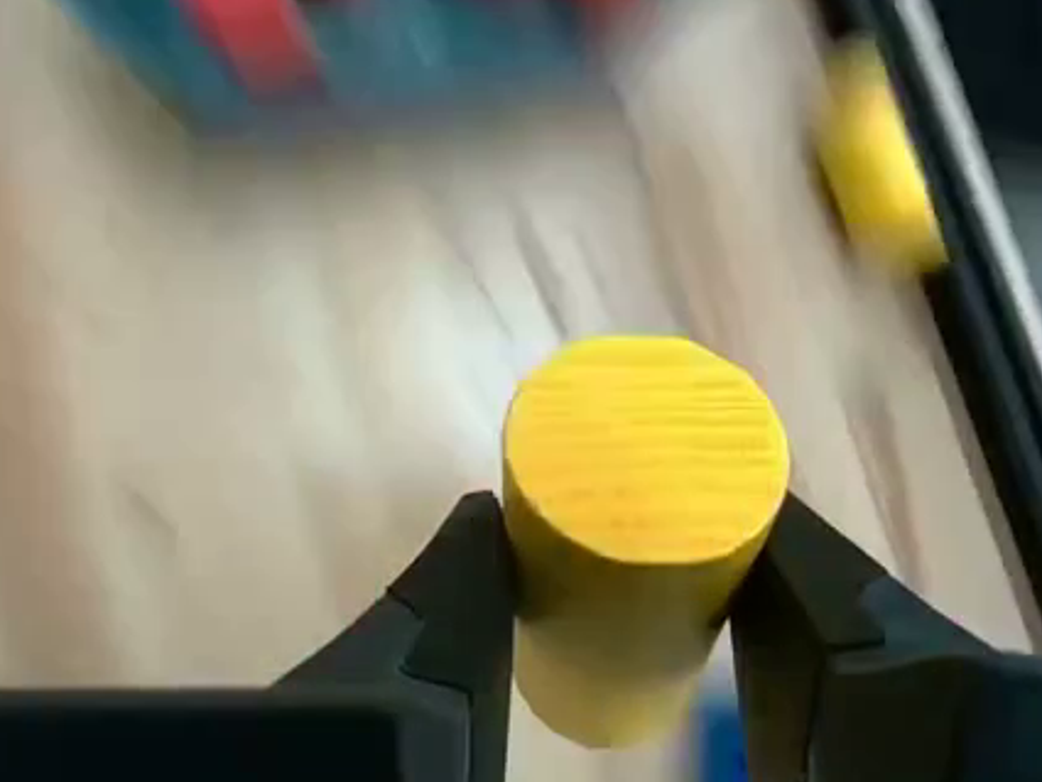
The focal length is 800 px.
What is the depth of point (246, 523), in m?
0.267
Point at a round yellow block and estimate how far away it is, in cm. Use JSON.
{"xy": [643, 469], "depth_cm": 8.1}
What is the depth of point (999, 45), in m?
0.333
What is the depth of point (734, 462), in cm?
8.2
